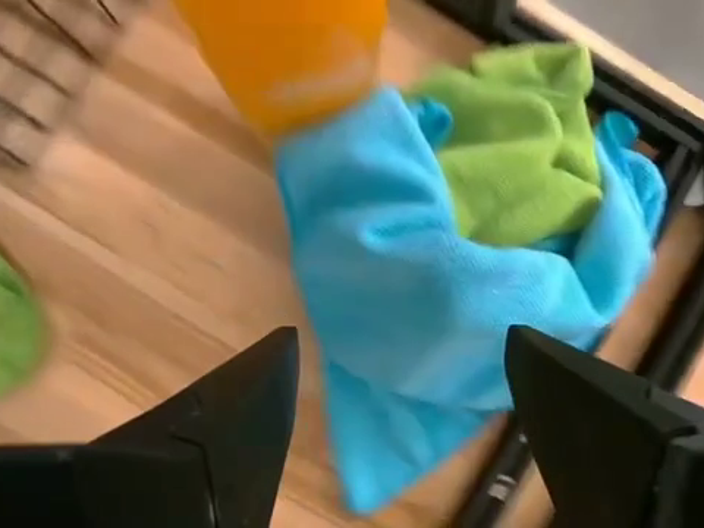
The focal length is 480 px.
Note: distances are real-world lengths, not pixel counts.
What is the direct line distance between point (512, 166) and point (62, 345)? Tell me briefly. It's about 11.1 inches.
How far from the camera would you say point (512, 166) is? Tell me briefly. 9.3 inches.
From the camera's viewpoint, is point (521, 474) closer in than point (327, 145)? No
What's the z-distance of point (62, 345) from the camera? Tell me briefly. Its depth is about 11.5 inches.
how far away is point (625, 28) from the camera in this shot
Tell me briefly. Roughly 12.8 inches.
